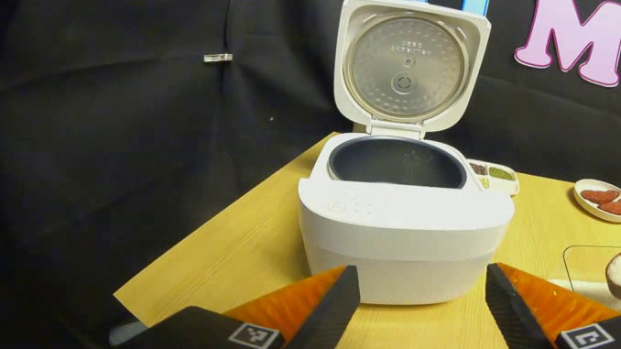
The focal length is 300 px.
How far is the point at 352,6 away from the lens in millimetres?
376

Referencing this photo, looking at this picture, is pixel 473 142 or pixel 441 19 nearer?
pixel 441 19

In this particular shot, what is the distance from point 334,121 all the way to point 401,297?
691mm

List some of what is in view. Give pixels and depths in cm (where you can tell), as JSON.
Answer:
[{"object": "clear rice tray", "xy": [584, 259]}, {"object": "rice cooker", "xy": [404, 230], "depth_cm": 24.8}]

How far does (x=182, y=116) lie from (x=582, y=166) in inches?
49.17

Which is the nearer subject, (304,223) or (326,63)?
(304,223)

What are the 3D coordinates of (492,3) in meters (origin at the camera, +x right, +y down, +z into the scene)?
(0.445, -0.523, 0.539)

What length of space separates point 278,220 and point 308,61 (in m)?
0.569

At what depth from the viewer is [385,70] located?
17.49 inches

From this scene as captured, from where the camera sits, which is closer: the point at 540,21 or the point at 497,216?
the point at 497,216

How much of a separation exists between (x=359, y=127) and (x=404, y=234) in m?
0.335

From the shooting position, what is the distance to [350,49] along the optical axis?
430 millimetres

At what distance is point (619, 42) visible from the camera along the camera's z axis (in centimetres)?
38.1

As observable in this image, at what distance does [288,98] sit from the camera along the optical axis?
91.2 centimetres

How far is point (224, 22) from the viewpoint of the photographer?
2.645ft

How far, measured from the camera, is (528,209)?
50.4cm

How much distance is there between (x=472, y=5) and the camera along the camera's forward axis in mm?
571

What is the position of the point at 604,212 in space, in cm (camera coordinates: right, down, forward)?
(62.2, 13.3, 40.0)
